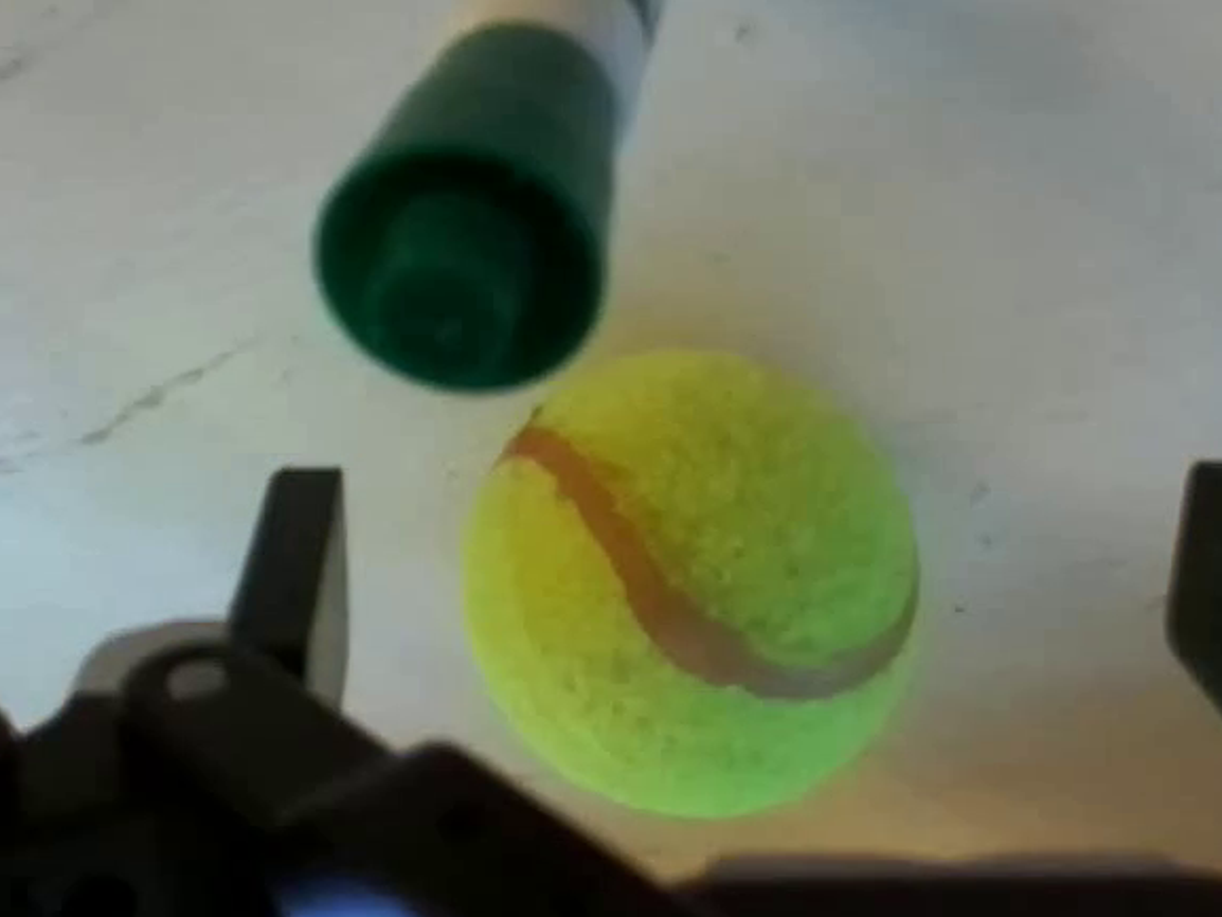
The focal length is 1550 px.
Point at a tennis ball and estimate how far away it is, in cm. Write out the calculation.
Pixel: (689, 551)
Edge pixels: (690, 352), (690, 816)
Span in pixels = 816 - 352 = 464 px
Real span ≈ 5.9 cm
Distance from the camera = focal length × real span / span in pixels = 1550 × 5.9 / 464 = 19.7 cm
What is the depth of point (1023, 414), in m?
0.224
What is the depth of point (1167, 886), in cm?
9.5
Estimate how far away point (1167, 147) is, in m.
0.197
